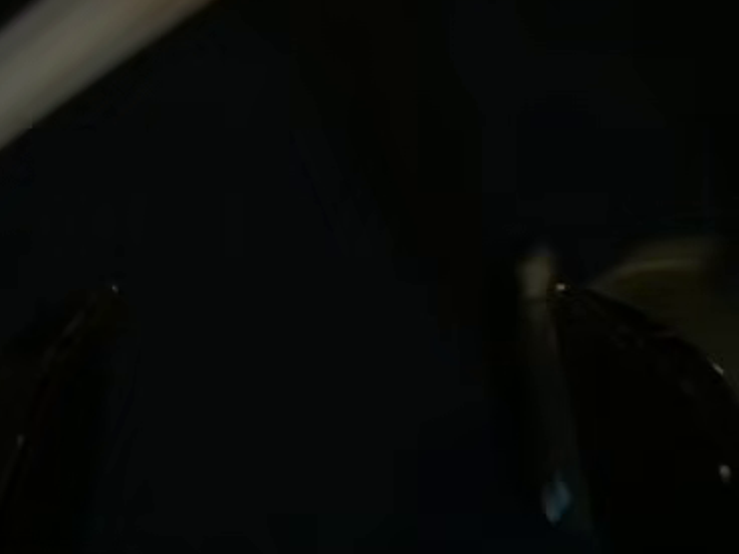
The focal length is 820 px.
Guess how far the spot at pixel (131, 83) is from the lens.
About 51 centimetres
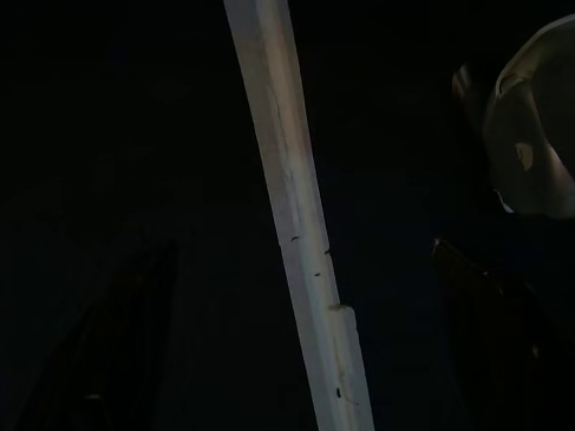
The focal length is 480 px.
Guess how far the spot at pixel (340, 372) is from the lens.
About 58 centimetres
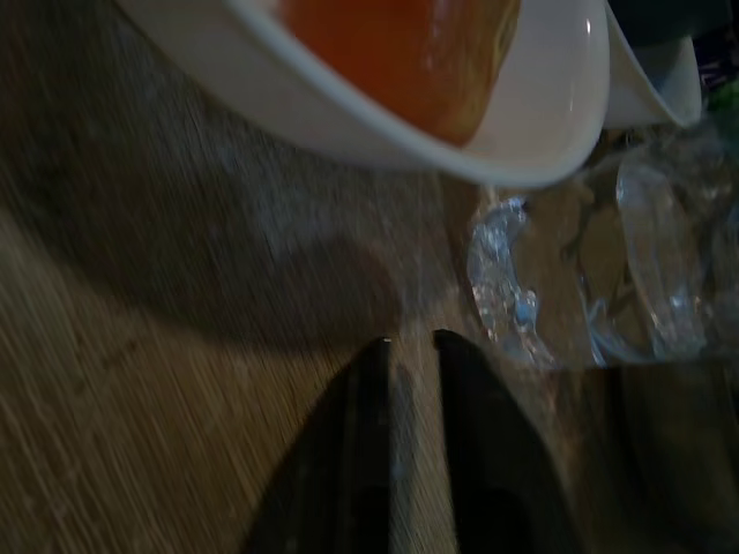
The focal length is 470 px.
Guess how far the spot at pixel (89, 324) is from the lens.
About 8 centimetres
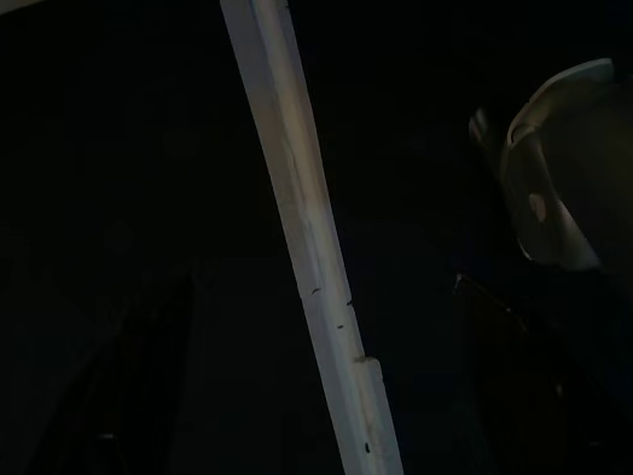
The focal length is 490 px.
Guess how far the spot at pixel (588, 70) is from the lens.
About 23 centimetres
